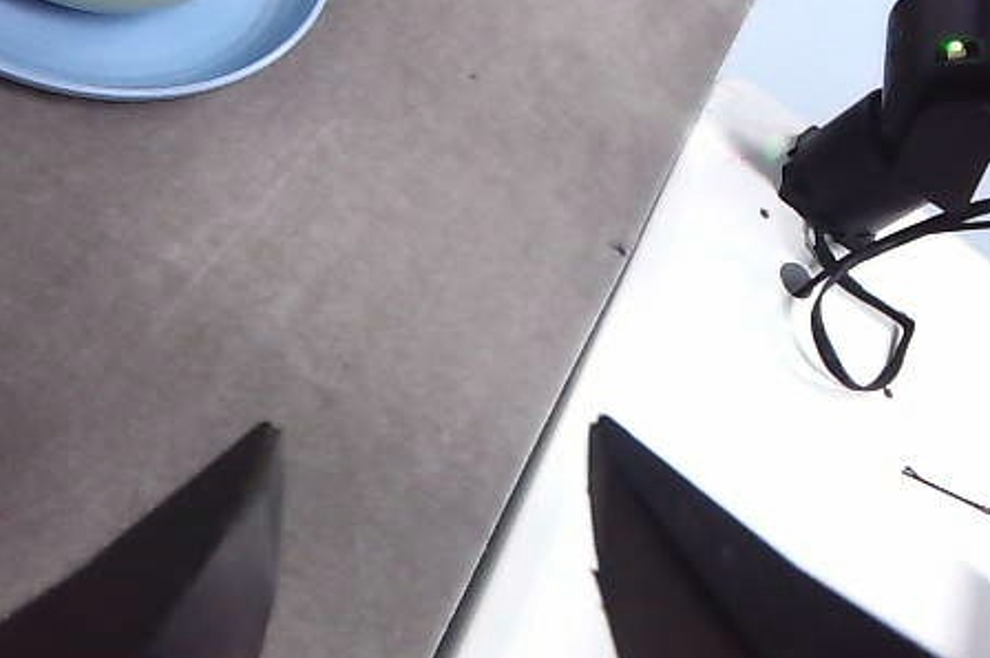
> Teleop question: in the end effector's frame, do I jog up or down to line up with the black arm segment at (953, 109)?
It's down in the gripper's frame.
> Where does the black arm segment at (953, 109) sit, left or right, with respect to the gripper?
The black arm segment at (953, 109)? right.
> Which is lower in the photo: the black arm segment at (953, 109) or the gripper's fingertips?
The gripper's fingertips are lower in the photo.
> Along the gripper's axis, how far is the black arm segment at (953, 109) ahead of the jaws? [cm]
29.8 cm.
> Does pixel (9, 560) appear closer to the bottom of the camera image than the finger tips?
Yes.
